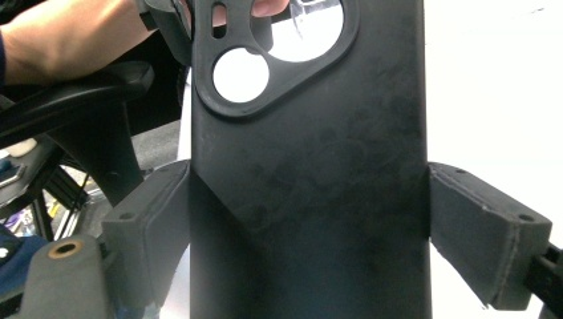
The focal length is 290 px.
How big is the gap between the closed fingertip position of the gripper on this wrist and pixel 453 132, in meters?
0.144

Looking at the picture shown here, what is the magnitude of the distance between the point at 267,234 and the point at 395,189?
1.52 inches

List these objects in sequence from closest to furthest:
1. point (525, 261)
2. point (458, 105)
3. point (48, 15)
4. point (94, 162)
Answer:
point (525, 261)
point (458, 105)
point (48, 15)
point (94, 162)

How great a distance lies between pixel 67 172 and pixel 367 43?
1.753 m

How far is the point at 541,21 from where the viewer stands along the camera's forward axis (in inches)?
11.03

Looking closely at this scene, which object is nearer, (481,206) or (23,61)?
(481,206)

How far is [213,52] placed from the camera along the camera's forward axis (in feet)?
0.269

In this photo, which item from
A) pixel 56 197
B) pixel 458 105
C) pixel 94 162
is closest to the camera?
pixel 458 105

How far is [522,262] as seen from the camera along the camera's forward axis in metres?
0.063

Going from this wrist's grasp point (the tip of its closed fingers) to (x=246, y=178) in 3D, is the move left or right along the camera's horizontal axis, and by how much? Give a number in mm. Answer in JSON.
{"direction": "left", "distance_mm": 19}

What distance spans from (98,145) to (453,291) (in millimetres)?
420

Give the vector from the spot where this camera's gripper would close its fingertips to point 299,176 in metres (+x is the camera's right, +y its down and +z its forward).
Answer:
(-0.004, -0.002, -0.030)

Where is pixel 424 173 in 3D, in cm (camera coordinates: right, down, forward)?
(4.1, 0.4, 8.1)

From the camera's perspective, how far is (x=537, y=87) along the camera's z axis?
0.214 meters

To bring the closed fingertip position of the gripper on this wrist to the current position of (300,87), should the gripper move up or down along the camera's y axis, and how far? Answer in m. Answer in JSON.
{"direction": "up", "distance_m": 0.027}

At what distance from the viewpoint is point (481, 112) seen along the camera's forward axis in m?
0.208

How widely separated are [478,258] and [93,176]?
1.547ft

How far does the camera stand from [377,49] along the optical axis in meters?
0.080

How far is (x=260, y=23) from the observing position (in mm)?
206

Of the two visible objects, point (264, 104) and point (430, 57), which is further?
point (430, 57)

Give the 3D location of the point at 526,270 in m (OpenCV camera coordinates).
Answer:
(0.054, 0.025, 0.063)

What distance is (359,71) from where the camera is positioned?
0.081m

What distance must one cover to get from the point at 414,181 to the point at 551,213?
0.118m

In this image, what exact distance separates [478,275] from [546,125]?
176 millimetres

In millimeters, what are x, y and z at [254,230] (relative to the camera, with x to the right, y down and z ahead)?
(-8, 21, 83)

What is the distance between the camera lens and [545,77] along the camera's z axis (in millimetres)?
220

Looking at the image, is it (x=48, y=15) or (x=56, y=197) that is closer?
(x=48, y=15)
